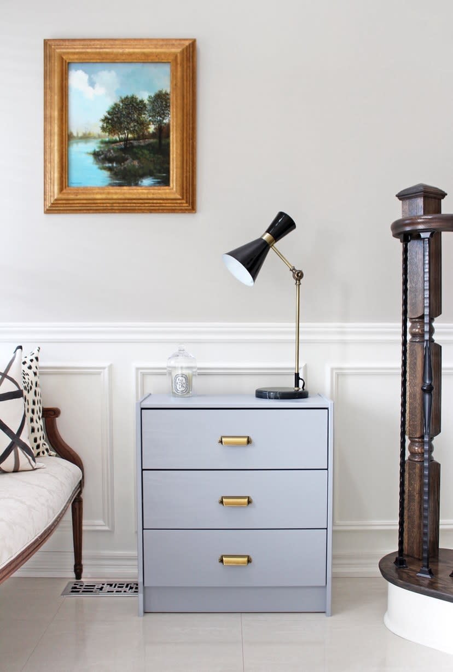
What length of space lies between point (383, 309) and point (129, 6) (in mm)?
1512

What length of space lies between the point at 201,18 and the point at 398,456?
1867mm

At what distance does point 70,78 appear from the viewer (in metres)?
2.22

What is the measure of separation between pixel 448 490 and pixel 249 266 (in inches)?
48.9

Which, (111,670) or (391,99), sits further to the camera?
(391,99)

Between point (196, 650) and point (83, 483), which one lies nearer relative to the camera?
point (196, 650)

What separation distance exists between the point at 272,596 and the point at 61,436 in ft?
3.29

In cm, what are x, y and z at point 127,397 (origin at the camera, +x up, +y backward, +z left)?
(-24, -235, 40)

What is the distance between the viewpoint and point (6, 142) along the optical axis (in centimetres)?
225

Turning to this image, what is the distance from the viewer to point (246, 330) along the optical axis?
2.34 metres

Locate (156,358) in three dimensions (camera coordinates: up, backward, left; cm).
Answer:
(-9, -234, 28)

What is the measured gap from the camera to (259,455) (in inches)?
78.3

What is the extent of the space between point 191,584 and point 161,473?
39 centimetres

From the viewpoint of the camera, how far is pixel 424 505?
182 centimetres

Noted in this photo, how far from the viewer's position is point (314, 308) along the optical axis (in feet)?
7.65

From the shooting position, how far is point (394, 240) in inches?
90.0

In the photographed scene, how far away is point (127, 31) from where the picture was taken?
221cm

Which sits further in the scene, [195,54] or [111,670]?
[195,54]

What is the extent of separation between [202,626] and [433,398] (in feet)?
3.49

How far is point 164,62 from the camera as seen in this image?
2.21 meters

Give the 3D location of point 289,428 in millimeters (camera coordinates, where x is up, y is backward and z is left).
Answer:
(-314, -1981, -212)
